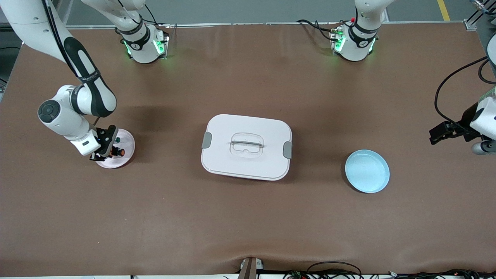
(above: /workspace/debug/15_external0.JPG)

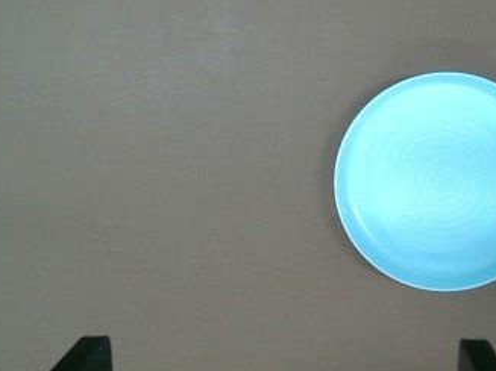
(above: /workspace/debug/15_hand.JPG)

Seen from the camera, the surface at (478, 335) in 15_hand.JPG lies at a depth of 504 mm.
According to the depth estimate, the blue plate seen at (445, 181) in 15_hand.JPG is 489 mm from the camera.
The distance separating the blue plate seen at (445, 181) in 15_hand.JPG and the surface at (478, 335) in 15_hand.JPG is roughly 141 mm.
